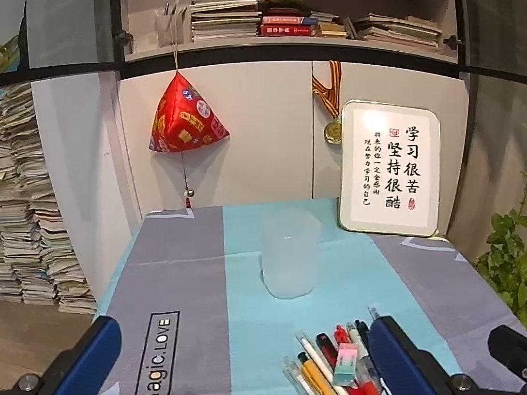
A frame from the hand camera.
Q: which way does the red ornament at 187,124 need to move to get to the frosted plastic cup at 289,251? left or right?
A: right
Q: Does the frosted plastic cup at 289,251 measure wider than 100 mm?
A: No.
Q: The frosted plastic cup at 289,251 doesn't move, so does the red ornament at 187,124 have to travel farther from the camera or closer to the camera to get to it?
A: closer
